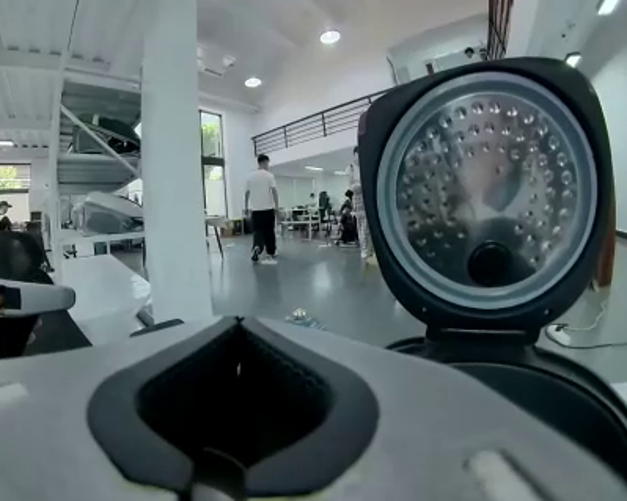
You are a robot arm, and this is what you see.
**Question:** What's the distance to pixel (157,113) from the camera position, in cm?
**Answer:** ~81.6 cm

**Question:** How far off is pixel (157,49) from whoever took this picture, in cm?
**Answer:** ~73.1 cm

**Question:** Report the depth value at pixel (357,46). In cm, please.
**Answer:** ~470.8 cm

